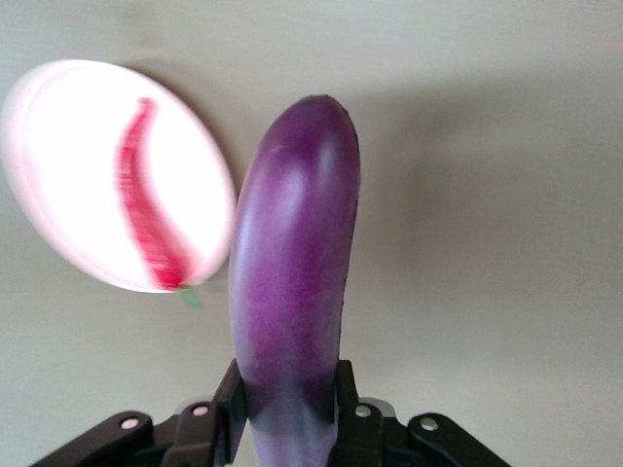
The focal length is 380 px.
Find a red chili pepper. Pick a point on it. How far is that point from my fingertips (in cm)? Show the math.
Where the fingertips would meet: pixel (290, 380), depth ≈ 16.4 cm
Red chili pepper: pixel (159, 243), depth ≈ 32.3 cm
Ahead = object depth - fingertip depth = 32.3 - 16.4 = 15.9 cm
Right of the fingertips ≈ -12.3 cm
Down from the fingertips ≈ -5.7 cm
Straight-line distance = √(ahead² + right² + down²) = √(15.9² + (-12.3)² + (-5.7)²) = 20.9 cm
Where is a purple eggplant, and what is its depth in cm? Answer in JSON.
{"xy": [297, 204], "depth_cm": 9.9}
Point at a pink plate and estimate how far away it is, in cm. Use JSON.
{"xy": [70, 111], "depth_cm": 30.2}
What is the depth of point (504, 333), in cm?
31.7
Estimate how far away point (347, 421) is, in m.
0.11
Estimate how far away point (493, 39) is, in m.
0.23
